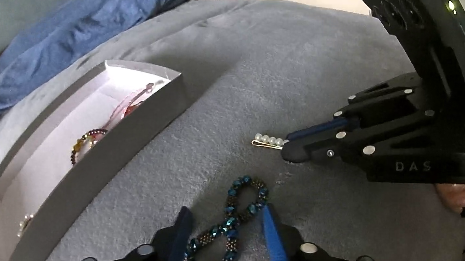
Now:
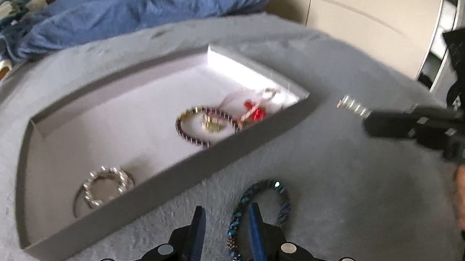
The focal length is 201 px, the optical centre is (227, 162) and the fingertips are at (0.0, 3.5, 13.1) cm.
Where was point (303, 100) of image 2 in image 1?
[166, 84]
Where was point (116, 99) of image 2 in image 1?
[39, 148]
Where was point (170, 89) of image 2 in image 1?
[75, 121]
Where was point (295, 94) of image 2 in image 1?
[169, 80]
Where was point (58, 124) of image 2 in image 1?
[6, 185]
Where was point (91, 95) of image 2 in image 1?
[20, 151]
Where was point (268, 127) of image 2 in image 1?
[128, 129]
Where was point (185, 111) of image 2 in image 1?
[77, 141]
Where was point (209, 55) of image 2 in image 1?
[108, 71]
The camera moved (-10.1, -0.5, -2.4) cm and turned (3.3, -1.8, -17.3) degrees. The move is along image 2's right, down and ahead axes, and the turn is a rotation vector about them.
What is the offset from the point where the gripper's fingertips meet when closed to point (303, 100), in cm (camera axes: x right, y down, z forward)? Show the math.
Match in image 1: (166, 84)
Lens distortion: too large to triangulate
Depth by eye ≈ 18.3 cm
Right of the camera ≈ 7.5 cm
Down from the camera ≈ -6.2 cm
Offset = (right, down, depth) - fingertips = (7.5, -6.2, 18.3) - (0.0, 3.5, 13.1) = (7.5, -9.7, 5.2) cm
Would the fingertips close on that exact spot? no
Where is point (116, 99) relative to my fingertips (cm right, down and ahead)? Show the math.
Match in image 1: (39, 148)
Lens distortion: too large to triangulate
Depth by eye ≈ 23.0 cm
Right of the camera ≈ -14.9 cm
Down from the camera ≈ -8.3 cm
Offset = (right, down, depth) - fingertips = (-14.9, -8.3, 23.0) - (0.0, 3.5, 13.1) = (-14.9, -11.8, 9.9) cm
Would the fingertips close on that exact spot? no
